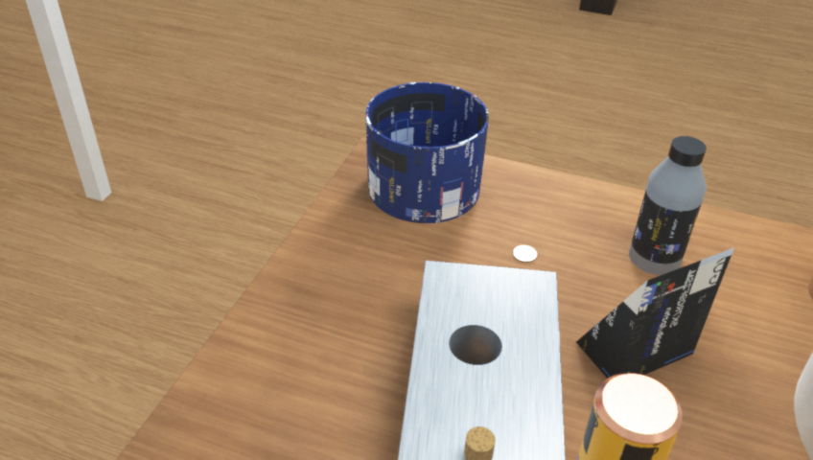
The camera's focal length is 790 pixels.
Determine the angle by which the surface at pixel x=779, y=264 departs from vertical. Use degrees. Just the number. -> 90
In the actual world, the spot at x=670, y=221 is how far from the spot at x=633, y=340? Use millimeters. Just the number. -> 152
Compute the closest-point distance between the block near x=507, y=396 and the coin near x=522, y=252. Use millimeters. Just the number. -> 69
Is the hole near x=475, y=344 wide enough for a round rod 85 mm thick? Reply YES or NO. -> NO.
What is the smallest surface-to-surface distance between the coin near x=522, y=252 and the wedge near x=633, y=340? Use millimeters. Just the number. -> 106
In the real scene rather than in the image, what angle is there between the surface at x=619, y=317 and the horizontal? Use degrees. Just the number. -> 90
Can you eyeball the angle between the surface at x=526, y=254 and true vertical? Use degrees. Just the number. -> 90
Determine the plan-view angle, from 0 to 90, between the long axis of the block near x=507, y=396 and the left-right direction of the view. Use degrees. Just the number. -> 84
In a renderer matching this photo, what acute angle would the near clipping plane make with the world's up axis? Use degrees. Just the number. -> 40
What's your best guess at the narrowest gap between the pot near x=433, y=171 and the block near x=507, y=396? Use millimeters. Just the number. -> 115
